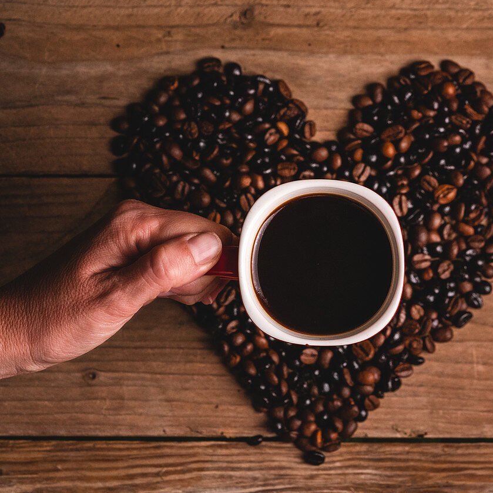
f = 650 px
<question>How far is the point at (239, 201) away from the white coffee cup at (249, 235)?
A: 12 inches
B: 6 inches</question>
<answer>B</answer>
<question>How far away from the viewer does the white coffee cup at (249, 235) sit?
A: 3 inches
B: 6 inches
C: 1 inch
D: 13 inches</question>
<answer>D</answer>
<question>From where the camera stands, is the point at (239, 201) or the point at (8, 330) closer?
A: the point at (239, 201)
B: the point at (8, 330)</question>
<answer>B</answer>
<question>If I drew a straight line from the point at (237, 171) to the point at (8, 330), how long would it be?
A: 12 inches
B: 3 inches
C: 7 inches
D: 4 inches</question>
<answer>C</answer>
